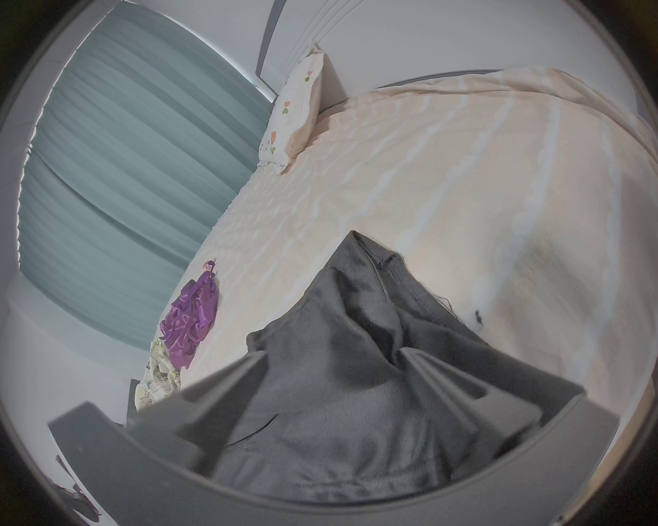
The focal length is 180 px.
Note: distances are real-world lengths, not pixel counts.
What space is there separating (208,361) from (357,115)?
66.6 cm

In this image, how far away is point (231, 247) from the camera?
1.555 feet

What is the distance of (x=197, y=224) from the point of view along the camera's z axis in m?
1.314

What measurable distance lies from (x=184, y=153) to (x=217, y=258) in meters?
1.181

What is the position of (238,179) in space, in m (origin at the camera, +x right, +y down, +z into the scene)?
(-0.748, -0.699, 1.298)

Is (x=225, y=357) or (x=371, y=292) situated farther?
(x=225, y=357)

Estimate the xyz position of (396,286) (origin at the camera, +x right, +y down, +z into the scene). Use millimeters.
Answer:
(52, 18, 132)

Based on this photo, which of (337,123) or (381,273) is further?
(337,123)

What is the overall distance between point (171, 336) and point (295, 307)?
15.87 inches

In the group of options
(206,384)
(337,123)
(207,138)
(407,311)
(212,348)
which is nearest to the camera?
(206,384)

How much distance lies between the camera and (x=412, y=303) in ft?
0.386

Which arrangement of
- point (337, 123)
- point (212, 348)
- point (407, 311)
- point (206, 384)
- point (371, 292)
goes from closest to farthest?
point (206, 384) → point (407, 311) → point (371, 292) → point (212, 348) → point (337, 123)

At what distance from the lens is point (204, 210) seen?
1286 mm

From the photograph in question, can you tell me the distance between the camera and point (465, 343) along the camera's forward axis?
83 millimetres

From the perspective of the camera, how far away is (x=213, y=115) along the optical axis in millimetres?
934

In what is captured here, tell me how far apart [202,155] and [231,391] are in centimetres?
162.6

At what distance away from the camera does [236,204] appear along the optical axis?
80.3cm

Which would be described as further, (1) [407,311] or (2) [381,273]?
(2) [381,273]

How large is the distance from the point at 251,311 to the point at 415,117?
41.4cm

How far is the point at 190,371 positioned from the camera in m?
0.310

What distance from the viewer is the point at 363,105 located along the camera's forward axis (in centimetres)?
39.1

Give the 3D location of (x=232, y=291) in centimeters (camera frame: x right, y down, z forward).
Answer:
(-19.2, 5.6, 32.8)

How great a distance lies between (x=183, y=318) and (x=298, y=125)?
2.017 ft
